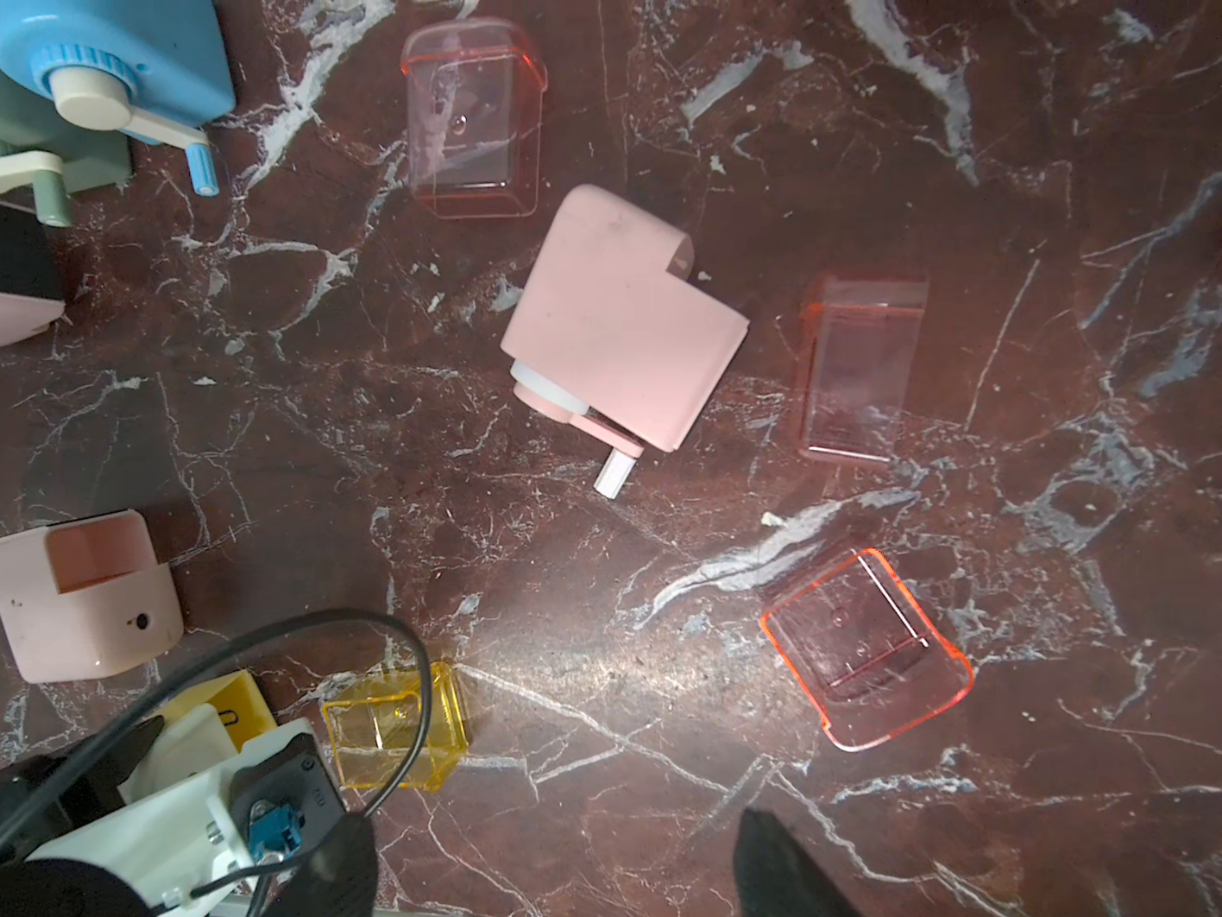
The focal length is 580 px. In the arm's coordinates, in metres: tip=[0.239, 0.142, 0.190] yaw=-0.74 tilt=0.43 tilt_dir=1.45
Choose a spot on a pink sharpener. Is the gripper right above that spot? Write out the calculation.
Pink sharpener: at (621, 343)
Going straight down, the gripper lands at: (657, 582)
Gap right in the picture ~ -0.009 m
Gap up in the picture ~ 0.092 m
Picture right, in the arm's axes = (cos(yaw), sin(yaw)) = (cos(-0.74), sin(-0.74)) = (0.738, -0.674)
Picture up, in the arm's axes = (-sin(yaw), cos(yaw)) = (0.674, 0.738)
Move = gap right * picture right + gap up * picture up = -0.009 * (0.738, -0.674) + 0.092 * (0.674, 0.738) = (0.055, 0.074) m
Goal = tip + move = (0.239, 0.142) + (0.055, 0.074) = (0.294, 0.216) m
Length of the move = sqrt(0.055**2 + 0.074**2) = 0.092 m
Lined up (within 0.02 m)? 0.092 >= 0.02, so no
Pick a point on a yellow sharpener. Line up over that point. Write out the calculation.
Yellow sharpener: at (368, 714)
Going straight down, the gripper lands at: (657, 582)
Gap right in the picture ~ -0.157 m
Gap up in the picture ~ -0.082 m
Picture right, in the arm's axes = (cos(yaw), sin(yaw)) = (cos(-0.74), sin(-0.74)) = (0.738, -0.674)
Picture up, in the arm's axes = (-sin(yaw), cos(yaw)) = (0.674, 0.738)
Move = gap right * picture right + gap up * picture up = -0.157 * (0.738, -0.674) + (-0.082) * (0.674, 0.738) = (-0.171, 0.045) m
Goal = tip + move = (0.239, 0.142) + (-0.171, 0.045) = (0.068, 0.187) m
Length of the move = sqrt((-0.171)**2 + 0.045**2) = 0.177 m
Lined up already (within 0.02 m)? 0.177 >= 0.02, so no
